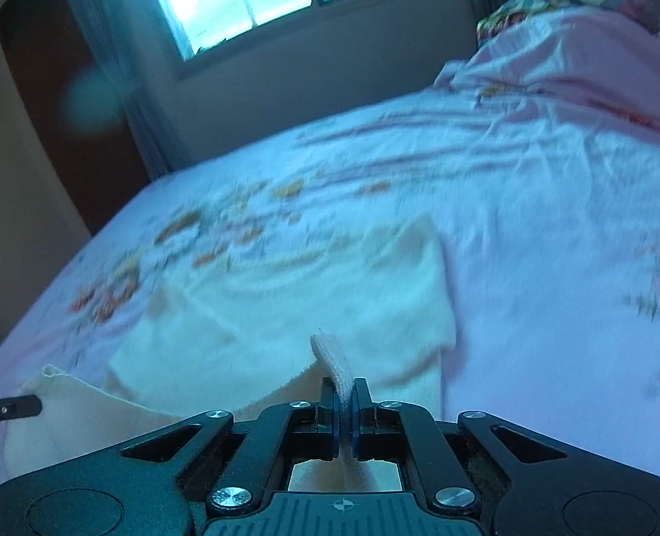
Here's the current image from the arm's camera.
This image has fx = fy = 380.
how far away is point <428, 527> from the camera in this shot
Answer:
4.7 cm
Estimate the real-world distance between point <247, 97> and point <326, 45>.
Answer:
50.1 cm
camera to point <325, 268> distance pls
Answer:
42.0 cm
